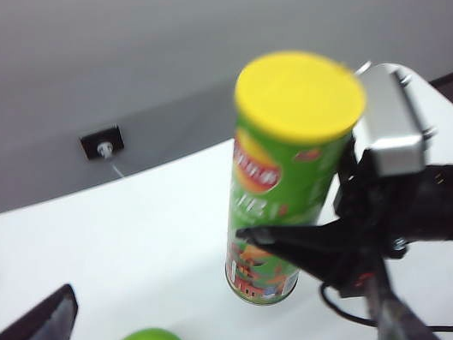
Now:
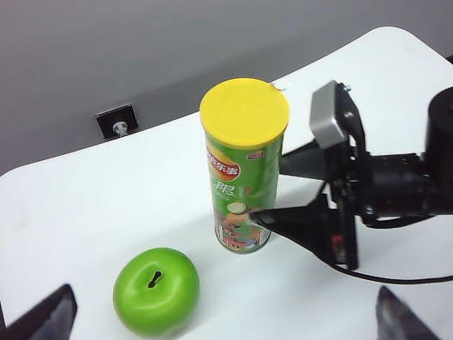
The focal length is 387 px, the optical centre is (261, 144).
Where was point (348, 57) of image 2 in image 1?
hidden
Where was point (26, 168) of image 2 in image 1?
[3, 217]
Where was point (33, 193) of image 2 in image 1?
[10, 249]
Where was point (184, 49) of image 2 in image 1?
[176, 70]
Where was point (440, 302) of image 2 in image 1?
out of view
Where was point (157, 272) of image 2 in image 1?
out of view
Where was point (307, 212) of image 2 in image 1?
moved
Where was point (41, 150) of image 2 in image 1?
[19, 171]
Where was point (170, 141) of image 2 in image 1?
[162, 189]
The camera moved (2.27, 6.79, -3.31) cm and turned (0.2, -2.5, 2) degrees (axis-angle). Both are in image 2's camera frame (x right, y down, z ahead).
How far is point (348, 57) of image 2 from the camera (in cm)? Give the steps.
In image 1: hidden, so can't triangulate
Depth ≈ 67.1 cm
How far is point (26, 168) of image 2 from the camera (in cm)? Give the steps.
In image 1: (3, 217)
Lens distortion: small
Corrected for the turn = (3, 217) rotated by (-0.2, 2.5, -2) degrees = (29, 225)
Parallax in y = 225 - 168 = 57 px
Pixels from centre = 225 - 144 = 81 px
Depth = (focal length · move down - pixels from centre · move ahead) / parallax = (387 · 6.79 - 81 · (-3.31)) / 57 = (2627.73 - (-268.11)) / 57 = 2895.84 / 57 = 50.8 cm
